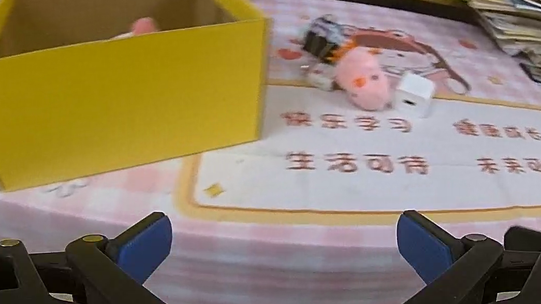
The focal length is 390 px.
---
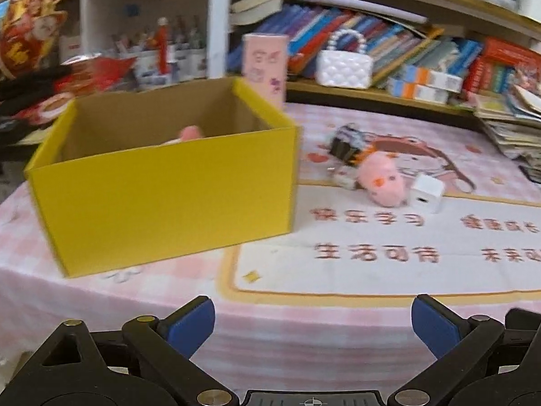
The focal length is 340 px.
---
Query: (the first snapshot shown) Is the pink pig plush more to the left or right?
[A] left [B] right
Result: [B]
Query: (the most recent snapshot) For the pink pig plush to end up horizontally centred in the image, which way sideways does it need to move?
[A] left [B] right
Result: [A]
